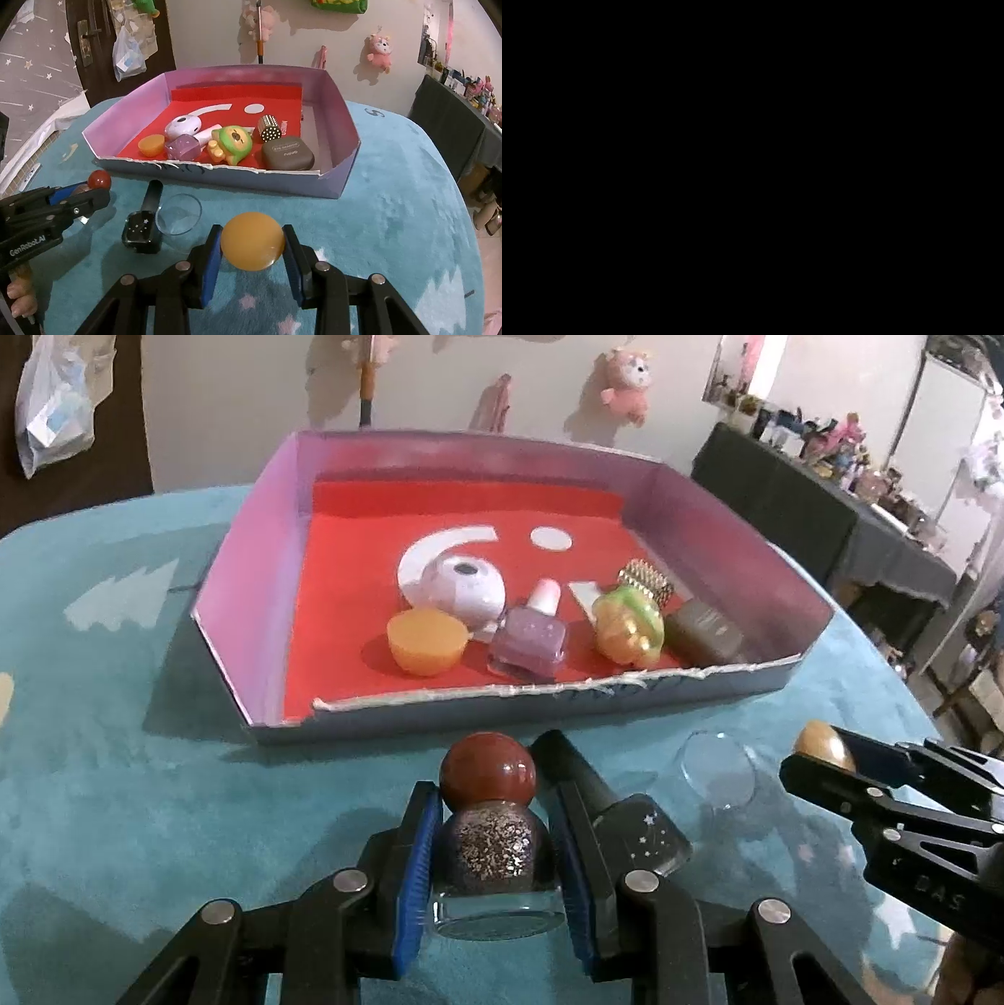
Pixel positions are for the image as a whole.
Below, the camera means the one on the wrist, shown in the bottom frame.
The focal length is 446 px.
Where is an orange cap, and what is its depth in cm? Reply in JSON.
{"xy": [424, 643], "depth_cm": 19.5}
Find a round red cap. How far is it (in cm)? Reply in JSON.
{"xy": [490, 777], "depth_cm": 11.0}
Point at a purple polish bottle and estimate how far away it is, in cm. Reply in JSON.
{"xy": [529, 641], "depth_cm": 20.5}
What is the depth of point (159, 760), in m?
0.148
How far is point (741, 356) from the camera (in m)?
1.031
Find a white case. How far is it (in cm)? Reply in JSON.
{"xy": [465, 587], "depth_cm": 22.1}
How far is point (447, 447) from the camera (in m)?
0.297
